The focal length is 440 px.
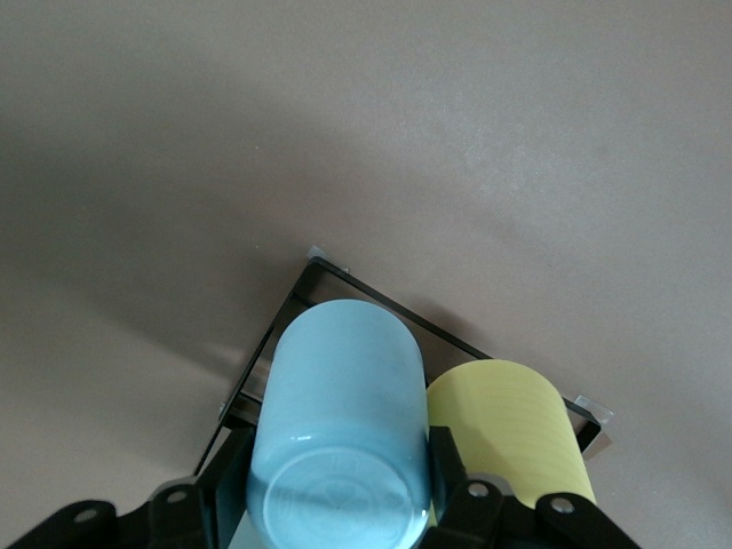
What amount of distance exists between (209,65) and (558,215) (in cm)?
22.0

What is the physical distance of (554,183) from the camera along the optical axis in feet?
0.867

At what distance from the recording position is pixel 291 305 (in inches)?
11.07

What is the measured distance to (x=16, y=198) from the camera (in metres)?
0.260

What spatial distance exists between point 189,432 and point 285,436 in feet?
0.709

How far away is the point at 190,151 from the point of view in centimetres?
25.5

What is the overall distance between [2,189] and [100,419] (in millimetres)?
160

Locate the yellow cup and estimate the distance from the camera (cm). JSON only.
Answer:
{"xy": [511, 426], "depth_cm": 17.2}

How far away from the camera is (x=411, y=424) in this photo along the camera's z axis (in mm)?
142

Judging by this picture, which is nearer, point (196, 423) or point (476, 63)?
point (476, 63)

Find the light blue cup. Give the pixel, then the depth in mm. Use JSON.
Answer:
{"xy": [339, 423], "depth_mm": 129}

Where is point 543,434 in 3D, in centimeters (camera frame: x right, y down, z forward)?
(6.8, 6.0, 17.1)

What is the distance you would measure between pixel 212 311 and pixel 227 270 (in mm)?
30

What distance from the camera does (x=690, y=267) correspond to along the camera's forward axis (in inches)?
11.08

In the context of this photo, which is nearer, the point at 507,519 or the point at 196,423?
the point at 507,519

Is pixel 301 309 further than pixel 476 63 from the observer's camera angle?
Yes

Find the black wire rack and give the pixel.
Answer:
(446,336)

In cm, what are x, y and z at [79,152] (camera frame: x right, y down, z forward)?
(-16.7, -7.3, 25.3)

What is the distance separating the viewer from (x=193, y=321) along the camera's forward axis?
0.936 ft

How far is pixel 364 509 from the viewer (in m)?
0.131
